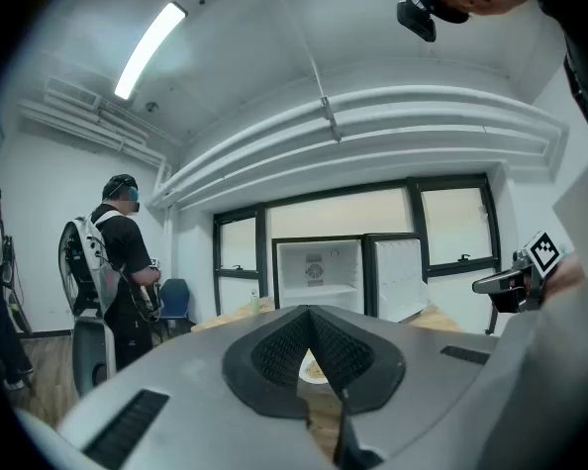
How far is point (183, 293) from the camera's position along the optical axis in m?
1.80

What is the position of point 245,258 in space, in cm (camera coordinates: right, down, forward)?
(-64.9, 31.4, 193.2)

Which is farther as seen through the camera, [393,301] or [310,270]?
[310,270]

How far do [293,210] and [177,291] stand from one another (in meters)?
1.96

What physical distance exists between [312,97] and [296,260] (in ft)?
5.46

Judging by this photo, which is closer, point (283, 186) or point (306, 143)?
point (306, 143)

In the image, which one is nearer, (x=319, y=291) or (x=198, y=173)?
(x=319, y=291)

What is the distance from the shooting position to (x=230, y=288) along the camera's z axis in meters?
2.00

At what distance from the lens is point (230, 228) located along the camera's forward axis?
2094 millimetres

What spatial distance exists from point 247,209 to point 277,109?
49.98 inches

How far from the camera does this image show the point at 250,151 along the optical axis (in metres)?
1.17

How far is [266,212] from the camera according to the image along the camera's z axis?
1.84 m

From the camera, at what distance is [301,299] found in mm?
676

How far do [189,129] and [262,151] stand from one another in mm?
1942

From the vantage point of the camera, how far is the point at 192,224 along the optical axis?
2035mm

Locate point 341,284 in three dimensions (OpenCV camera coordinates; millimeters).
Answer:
(264, 283, 801)

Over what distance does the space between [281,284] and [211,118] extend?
2.58m

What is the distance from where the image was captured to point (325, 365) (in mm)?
81

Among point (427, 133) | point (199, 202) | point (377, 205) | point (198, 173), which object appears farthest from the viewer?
point (199, 202)

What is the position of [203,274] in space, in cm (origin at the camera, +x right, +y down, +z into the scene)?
(-130.6, 56.8, 196.3)

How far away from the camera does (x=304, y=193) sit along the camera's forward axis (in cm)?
158.6

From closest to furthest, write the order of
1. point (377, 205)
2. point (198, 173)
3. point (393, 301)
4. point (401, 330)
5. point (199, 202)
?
1. point (401, 330)
2. point (393, 301)
3. point (377, 205)
4. point (198, 173)
5. point (199, 202)

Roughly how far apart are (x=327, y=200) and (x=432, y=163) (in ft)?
3.40
